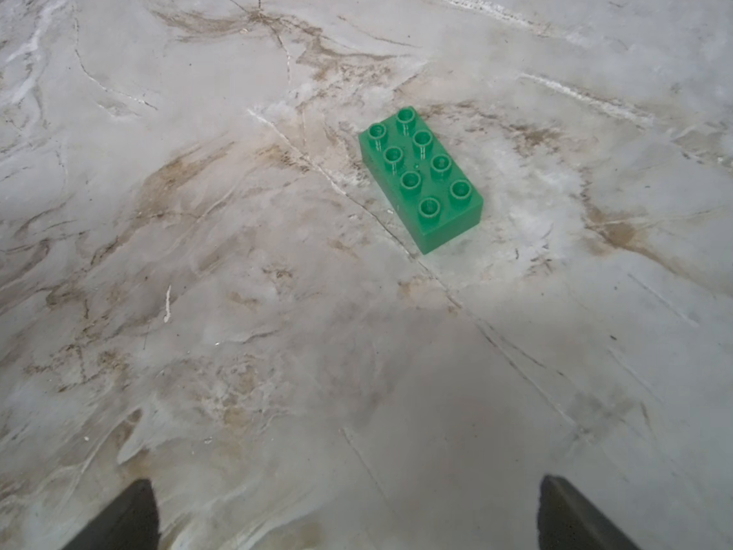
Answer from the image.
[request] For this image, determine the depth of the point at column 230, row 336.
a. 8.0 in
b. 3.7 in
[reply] a
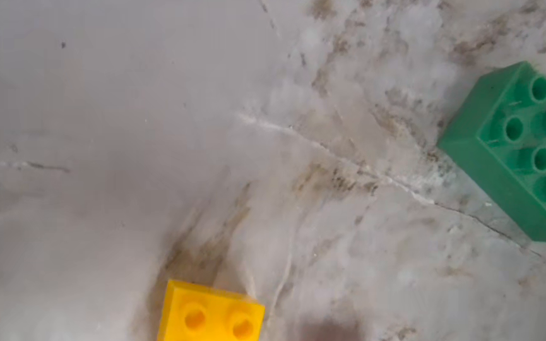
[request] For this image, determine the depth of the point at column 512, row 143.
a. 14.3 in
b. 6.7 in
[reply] b
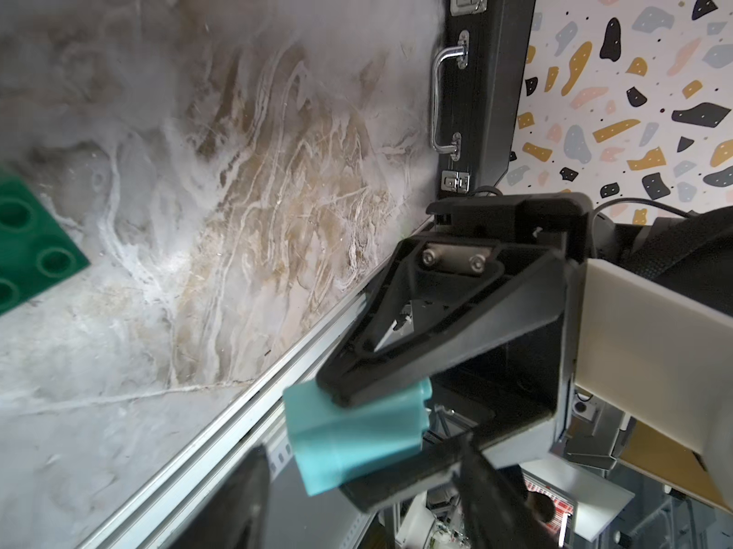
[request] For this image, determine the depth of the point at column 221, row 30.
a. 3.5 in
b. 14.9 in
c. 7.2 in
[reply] c
